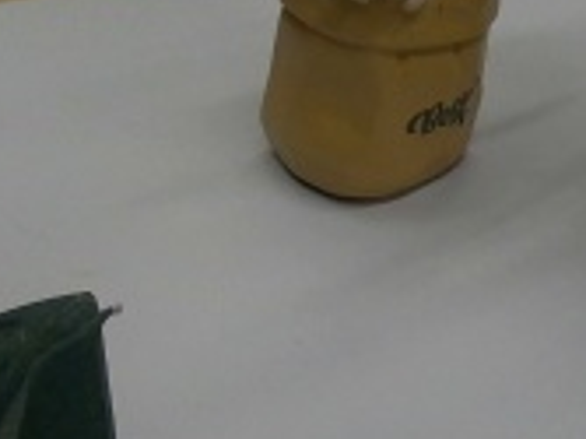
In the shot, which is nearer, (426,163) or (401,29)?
(401,29)

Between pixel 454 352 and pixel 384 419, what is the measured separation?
0.114ft

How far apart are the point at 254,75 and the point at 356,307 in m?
0.158

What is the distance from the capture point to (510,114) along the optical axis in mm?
344

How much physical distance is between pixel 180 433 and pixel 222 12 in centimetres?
27.1

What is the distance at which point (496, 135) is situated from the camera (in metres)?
0.328

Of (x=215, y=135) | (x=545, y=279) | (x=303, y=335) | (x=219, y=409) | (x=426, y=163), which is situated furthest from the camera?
(x=215, y=135)

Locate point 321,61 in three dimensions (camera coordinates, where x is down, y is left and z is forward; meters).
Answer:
(-0.052, -0.010, 0.261)

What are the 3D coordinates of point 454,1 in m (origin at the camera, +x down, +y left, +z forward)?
(-0.071, -0.053, 0.249)

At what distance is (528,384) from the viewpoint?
214 millimetres

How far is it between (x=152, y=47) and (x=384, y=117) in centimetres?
16.0

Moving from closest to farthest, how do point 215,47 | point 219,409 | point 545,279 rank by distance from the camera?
point 219,409 → point 545,279 → point 215,47

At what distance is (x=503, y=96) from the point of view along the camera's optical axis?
35.6cm

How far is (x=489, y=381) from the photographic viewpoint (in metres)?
0.215

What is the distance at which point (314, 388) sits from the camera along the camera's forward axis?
21.3 cm

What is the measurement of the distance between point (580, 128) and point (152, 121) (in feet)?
0.613

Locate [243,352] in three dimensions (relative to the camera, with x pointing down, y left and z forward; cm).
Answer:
(3.9, 1.4, 22.3)

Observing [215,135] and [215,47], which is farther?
[215,47]

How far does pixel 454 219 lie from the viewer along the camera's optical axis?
0.278 m

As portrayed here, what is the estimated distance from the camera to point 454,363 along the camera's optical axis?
0.221 m

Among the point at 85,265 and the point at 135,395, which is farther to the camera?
the point at 85,265

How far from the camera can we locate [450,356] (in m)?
0.223

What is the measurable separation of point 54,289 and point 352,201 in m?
0.107
